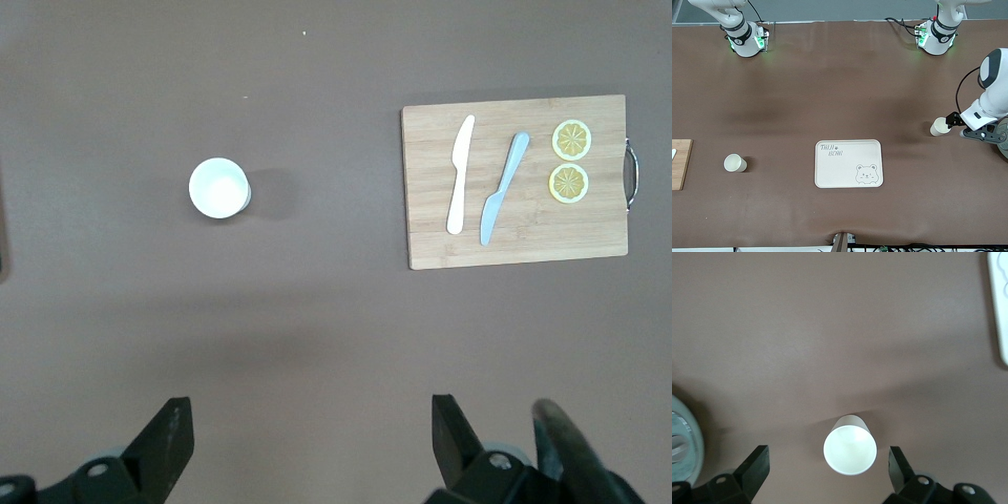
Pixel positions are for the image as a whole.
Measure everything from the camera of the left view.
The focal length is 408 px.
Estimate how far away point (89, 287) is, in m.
0.606
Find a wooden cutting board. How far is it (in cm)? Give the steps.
Position in the image: (514, 185)
Endpoints: (405, 189), (623, 175)
Apparent size = sqrt((623 - 405)^2 + (189 - 175)^2) = 218 px
Physical size: about 32.7 cm
Depth = focal length * physical size / apparent size = 408 * 32.7 / 218 = 61.2 cm
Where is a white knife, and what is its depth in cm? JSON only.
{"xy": [460, 174], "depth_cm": 58.7}
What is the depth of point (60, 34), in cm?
58.3
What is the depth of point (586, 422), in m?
0.628
